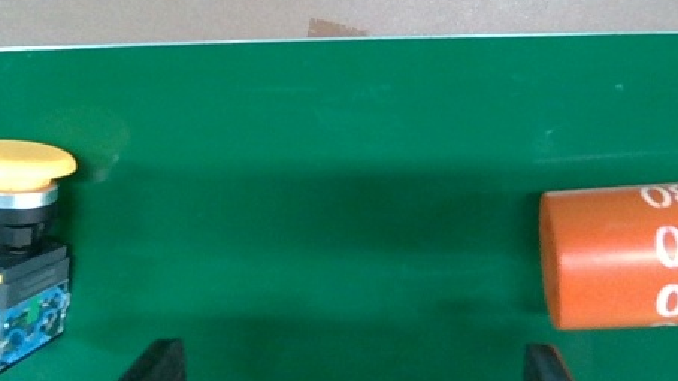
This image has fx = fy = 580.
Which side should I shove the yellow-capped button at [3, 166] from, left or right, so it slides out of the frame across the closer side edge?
right
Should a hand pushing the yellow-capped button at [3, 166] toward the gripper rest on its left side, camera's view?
yes
